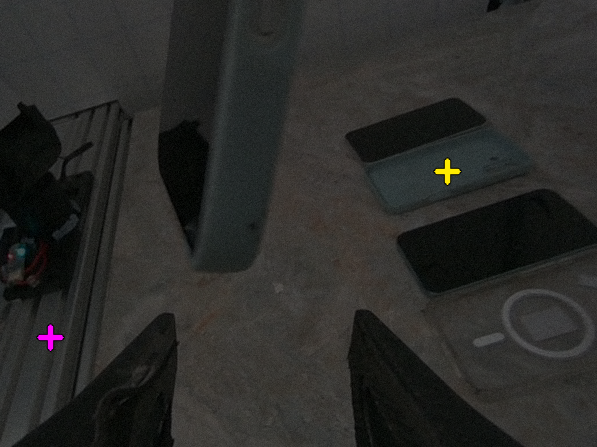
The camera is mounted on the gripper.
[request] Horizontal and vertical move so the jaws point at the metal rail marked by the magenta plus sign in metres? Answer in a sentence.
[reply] Slide 0.192 m to the left and 0.243 m down.
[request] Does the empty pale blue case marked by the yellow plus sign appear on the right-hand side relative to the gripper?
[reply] yes
